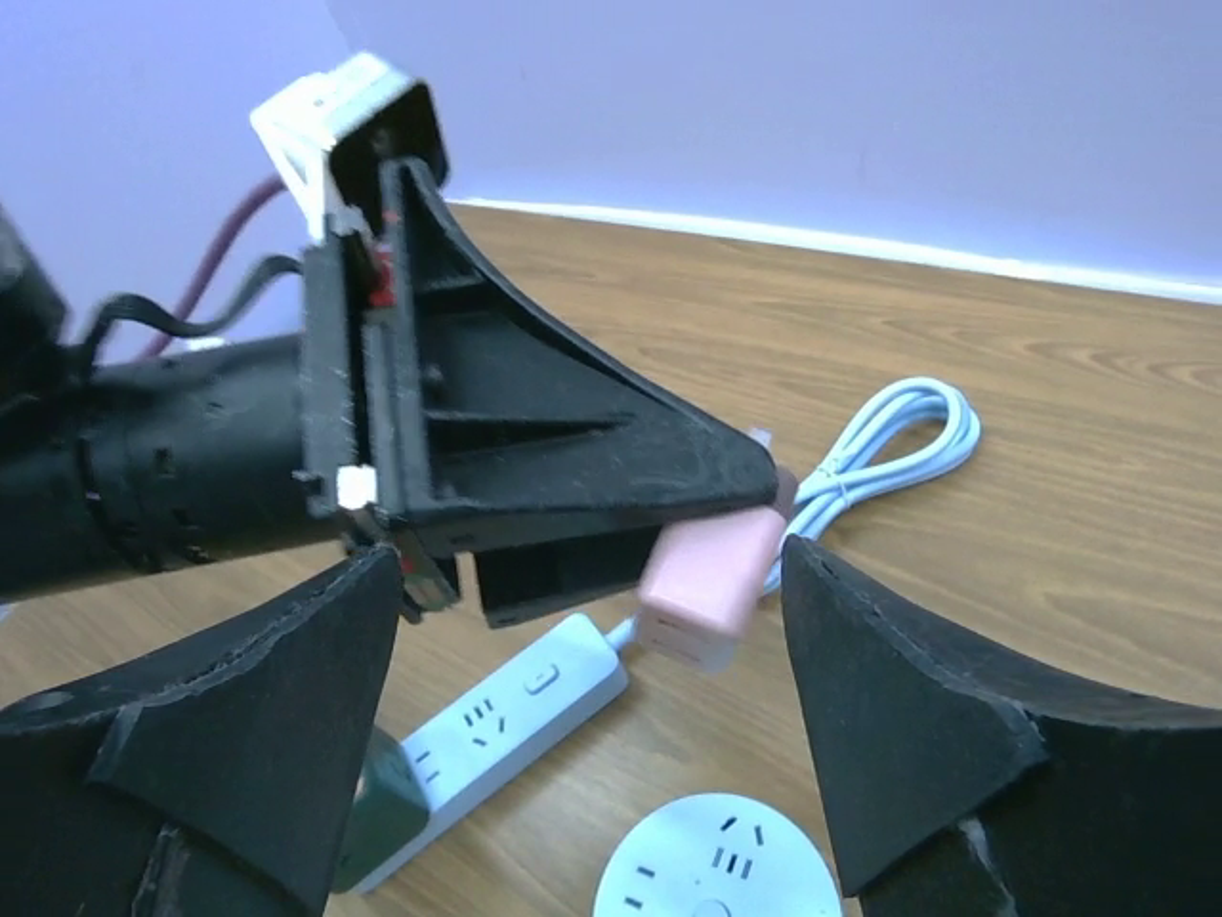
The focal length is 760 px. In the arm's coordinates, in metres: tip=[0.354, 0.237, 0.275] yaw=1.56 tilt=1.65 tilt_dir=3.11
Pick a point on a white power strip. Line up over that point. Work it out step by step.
White power strip: pixel (506, 705)
Where the gripper would land: (756, 881)
Error right in the image ≈ -0.115 m
Error up in the image ≈ 0.091 m
Image right, in the arm's axes = (cos(yaw), sin(yaw)) = (cos(1.56), sin(1.56)) = (0.011, 1.000)
Image up, in the arm's axes = (-sin(yaw), cos(yaw)) = (-1.000, 0.011)
Move = error right · image right + error up · image up = -0.115 · (0.011, 1.000) + 0.091 · (-1.000, 0.011) = (-0.092, -0.114) m
New position = tip + move = (0.354, 0.237) + (-0.092, -0.114) = (0.262, 0.123) m
Distance to move = √((-0.092)² + (-0.114)²) = 0.146 m
Lined up already (within 0.02 m)? 0.146 ≥ 0.02, so no
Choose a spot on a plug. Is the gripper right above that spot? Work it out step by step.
Plug: pixel (711, 574)
Where the gripper would land: (756, 881)
Error right in the image ≈ 0.021 m, after correcting for the viewing angle (in raw pixels, the point is left of the landing spot)
Error up in the image ≈ 0.009 m
Image right, in the arm's axes = (cos(yaw), sin(yaw)) = (cos(1.56), sin(1.56)) = (0.011, 1.000)
Image up, in the arm's axes = (-sin(yaw), cos(yaw)) = (-1.000, 0.011)
Move = error right · image right + error up · image up = 0.021 · (0.011, 1.000) + 0.009 · (-1.000, 0.011) = (-0.009, 0.021) m
New position = tip + move = (0.354, 0.237) + (-0.009, 0.021) = (0.345, 0.258) m
Distance to move = √((-0.009)² + 0.021²) = 0.023 m
Lined up (within 0.02 m)? 0.023 ≥ 0.02, so no
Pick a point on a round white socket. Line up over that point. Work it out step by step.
Round white socket: pixel (716, 891)
Where the gripper would land: (756, 881)
Error right in the image ≈ -0.017 m
Error up in the image ≈ -0.002 m
Image right, in the arm's axes = (cos(yaw), sin(yaw)) = (cos(1.56), sin(1.56)) = (0.011, 1.000)
Image up, in the arm's axes = (-sin(yaw), cos(yaw)) = (-1.000, 0.011)
Move = error right · image right + error up · image up = -0.017 · (0.011, 1.000) + (-0.002) · (-1.000, 0.011) = (0.002, -0.017) m
New position = tip + move = (0.354, 0.237) + (0.002, -0.017) = (0.356, 0.220) m
Distance to move = √(0.002² + (-0.017)²) = 0.017 m
Lined up already (within 0.02 m)? 0.017 < 0.02, so yes
